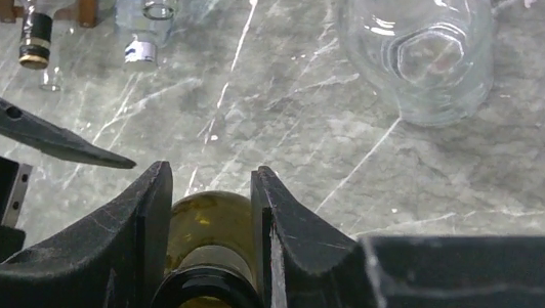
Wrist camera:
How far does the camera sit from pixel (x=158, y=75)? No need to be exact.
54 centimetres

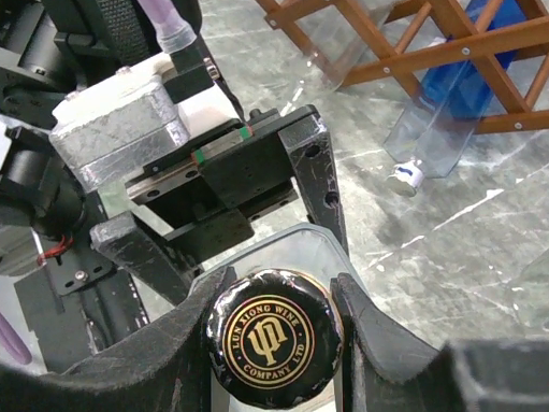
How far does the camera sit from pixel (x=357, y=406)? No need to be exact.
9 centimetres

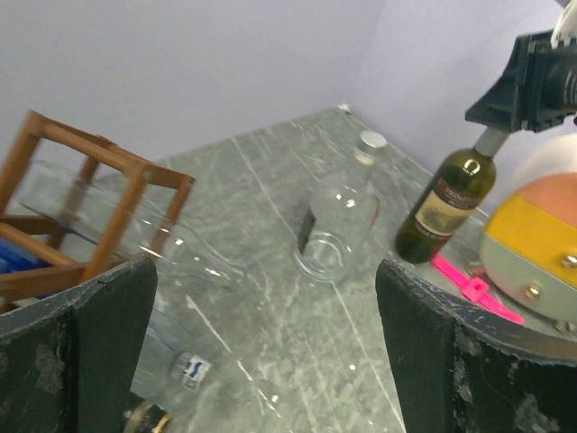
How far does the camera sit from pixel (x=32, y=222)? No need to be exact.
40 centimetres

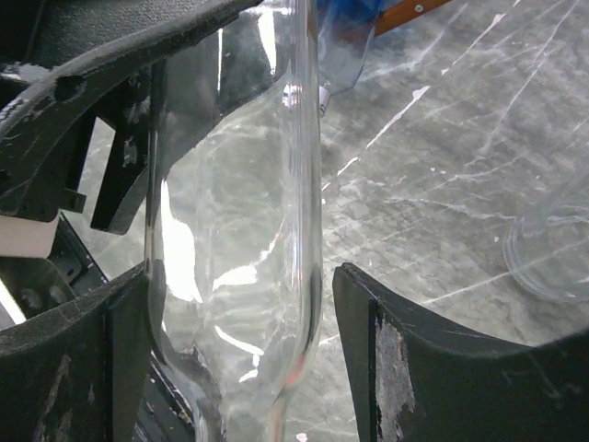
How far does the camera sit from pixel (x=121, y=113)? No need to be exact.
18 centimetres

